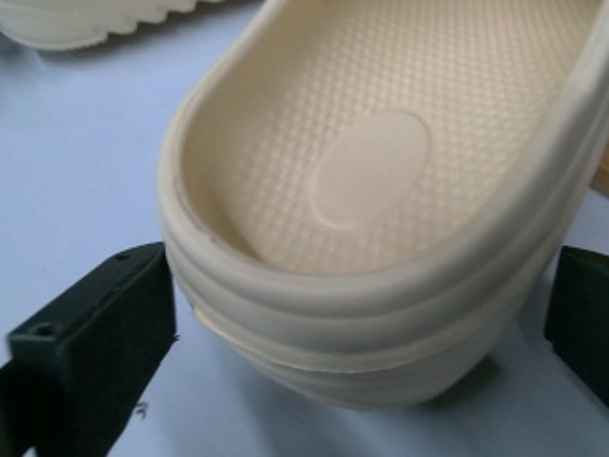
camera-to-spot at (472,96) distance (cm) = 9.6
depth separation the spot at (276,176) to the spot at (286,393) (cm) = 2.1
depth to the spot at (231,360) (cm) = 12.5
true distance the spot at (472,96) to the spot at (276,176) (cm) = 5.0
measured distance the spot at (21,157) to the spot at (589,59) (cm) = 21.4
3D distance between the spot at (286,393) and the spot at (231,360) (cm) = 2.0
